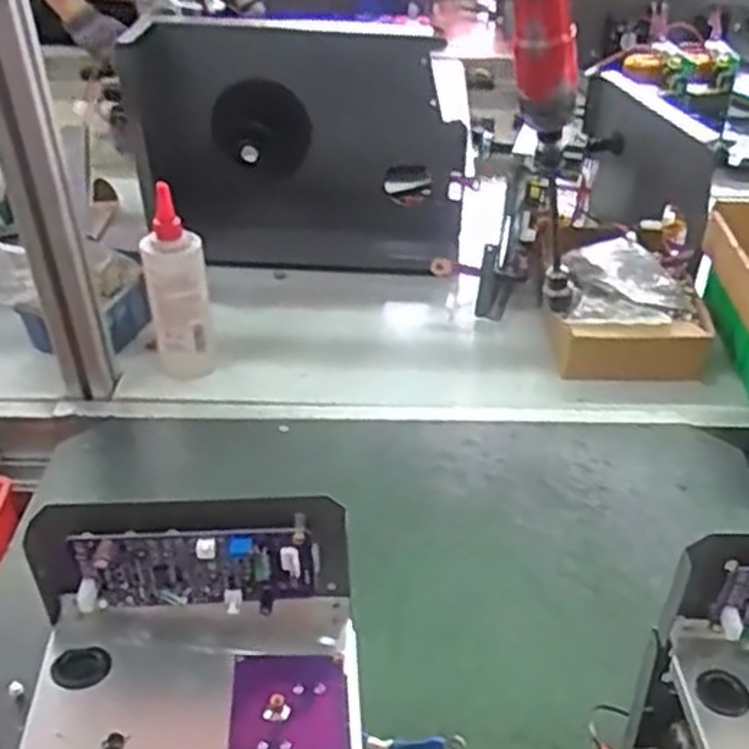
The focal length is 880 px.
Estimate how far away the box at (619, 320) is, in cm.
87.8
